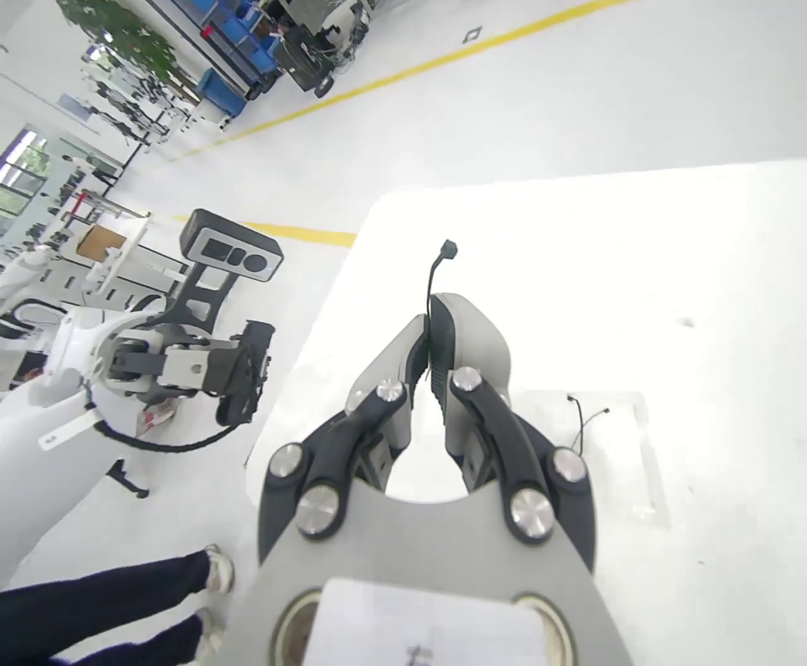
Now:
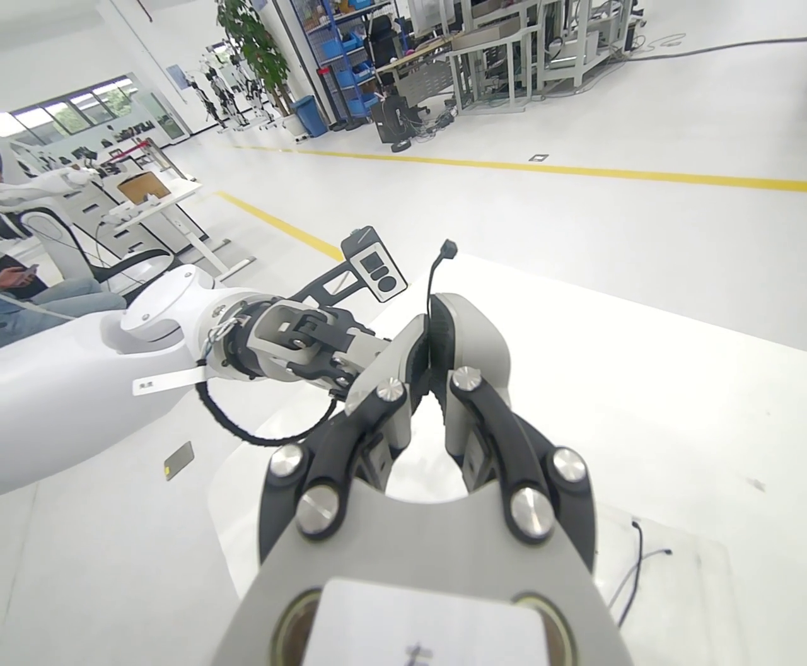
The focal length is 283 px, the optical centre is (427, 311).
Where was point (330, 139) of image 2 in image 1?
[253, 111]
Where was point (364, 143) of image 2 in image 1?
[287, 100]
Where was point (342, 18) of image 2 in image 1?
out of view
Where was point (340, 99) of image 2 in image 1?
[240, 58]
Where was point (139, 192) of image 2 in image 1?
[98, 249]
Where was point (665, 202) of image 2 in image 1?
[625, 31]
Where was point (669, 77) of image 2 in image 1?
out of view
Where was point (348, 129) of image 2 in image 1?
[265, 91]
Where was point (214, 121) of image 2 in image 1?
[136, 142]
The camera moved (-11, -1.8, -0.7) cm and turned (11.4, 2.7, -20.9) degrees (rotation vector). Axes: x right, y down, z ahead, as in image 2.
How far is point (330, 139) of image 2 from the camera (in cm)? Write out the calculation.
Match in image 1: (253, 111)
Lens distortion: small
Corrected for the turn = (253, 111) rotated by (-11.4, -2.7, 20.9) degrees = (323, 138)
Disparity in x = 323 − 330 = -7 px, too small to triangulate
Depth ≈ 464.9 cm
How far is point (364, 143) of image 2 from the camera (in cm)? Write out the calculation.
Match in image 1: (287, 100)
Lens distortion: small
Corrected for the turn = (287, 100) rotated by (-11.4, -2.7, 20.9) degrees = (356, 141)
Disparity in x = 356 − 364 = -8 px, too small to triangulate
Depth ≈ 396.1 cm
